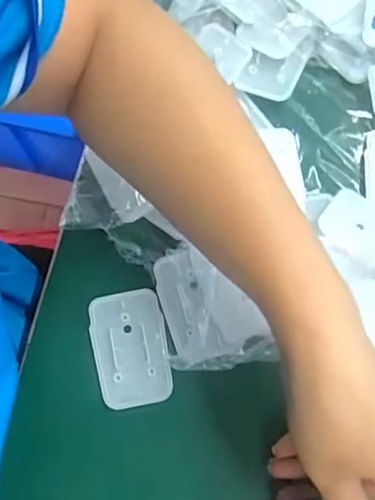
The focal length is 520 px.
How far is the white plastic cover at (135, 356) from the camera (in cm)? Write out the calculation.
Edge pixels: (120, 293), (141, 407)
Actual size ≈ 7.1 cm
Size in pixels = √((141 - 120)² + (407 - 293)²) = 116 px
Distance from the camera = focal length × actual size / size in pixels = 520 × 7.1 / 116 = 31.8 cm
